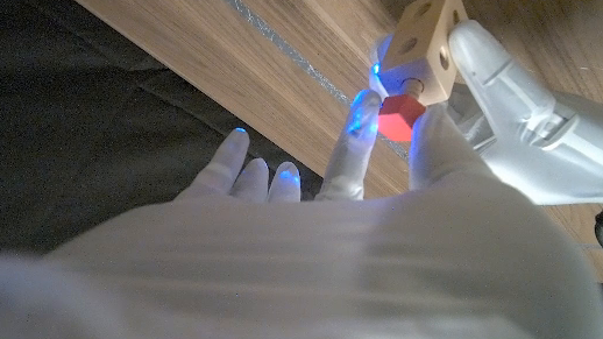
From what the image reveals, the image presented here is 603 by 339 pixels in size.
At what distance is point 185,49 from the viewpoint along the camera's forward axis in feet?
1.481

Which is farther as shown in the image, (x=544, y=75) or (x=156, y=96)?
(x=156, y=96)

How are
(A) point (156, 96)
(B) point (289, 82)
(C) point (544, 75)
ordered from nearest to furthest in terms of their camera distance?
(C) point (544, 75), (B) point (289, 82), (A) point (156, 96)

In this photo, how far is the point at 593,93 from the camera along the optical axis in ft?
0.890

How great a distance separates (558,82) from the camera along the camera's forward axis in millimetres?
274

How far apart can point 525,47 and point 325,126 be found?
0.954 feet

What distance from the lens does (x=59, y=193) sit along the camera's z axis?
1.357ft

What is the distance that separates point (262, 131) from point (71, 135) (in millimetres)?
339

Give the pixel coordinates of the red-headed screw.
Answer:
[398,115]

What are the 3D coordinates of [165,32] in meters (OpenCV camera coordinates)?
(-0.222, -0.207, 0.431)

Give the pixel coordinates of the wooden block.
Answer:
[424,35]

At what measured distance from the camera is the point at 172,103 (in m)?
0.524

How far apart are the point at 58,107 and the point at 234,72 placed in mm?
294

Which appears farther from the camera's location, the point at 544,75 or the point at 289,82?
the point at 289,82

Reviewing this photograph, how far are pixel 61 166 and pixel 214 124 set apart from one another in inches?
10.39

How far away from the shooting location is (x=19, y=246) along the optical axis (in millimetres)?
381

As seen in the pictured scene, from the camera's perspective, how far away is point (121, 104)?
1.573ft

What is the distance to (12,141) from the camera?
393 mm

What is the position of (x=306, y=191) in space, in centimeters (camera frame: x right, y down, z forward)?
(1.3, 5.5, 67.3)
